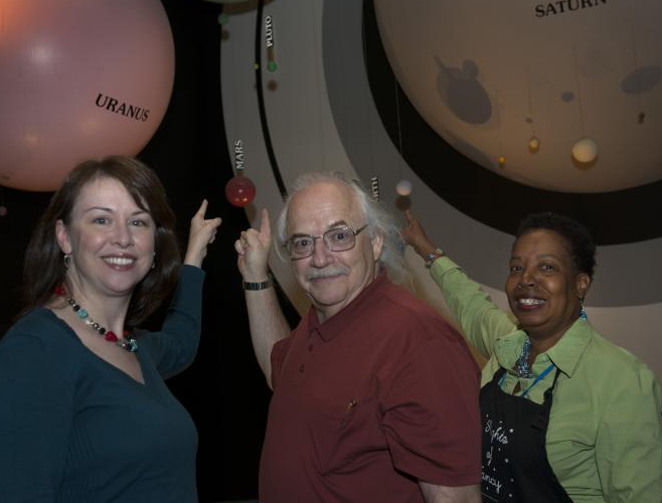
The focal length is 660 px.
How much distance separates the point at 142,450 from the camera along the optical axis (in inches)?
44.7

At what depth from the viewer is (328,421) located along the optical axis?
130 centimetres

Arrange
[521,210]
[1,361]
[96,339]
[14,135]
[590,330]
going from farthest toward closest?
[521,210] → [14,135] → [590,330] → [96,339] → [1,361]

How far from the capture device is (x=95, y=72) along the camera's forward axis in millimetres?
2081

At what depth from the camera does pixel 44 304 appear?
1.25 meters

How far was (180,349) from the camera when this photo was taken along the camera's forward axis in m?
1.72

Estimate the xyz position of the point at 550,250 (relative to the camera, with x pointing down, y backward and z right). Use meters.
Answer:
(0.00, -1.72, 0.57)

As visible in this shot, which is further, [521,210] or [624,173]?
[521,210]

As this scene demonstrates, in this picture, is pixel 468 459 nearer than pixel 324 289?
Yes

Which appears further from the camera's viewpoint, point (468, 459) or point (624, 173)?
point (624, 173)

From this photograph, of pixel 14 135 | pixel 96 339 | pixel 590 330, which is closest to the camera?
pixel 96 339

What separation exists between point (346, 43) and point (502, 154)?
1219 millimetres

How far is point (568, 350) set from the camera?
1604 mm

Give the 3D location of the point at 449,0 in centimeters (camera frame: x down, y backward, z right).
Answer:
(-80, -210, 38)

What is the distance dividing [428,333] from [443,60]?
125 cm

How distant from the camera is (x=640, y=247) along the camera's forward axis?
2.74 metres

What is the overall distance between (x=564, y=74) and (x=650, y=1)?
0.98 ft

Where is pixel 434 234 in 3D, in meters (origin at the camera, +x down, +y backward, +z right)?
(-0.08, -2.99, 0.47)

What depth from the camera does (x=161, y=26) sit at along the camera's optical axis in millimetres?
2419

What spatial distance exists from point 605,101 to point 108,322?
1.61 metres

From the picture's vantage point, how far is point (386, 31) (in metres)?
2.45

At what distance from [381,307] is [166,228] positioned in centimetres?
51

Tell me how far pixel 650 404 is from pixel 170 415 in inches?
41.3
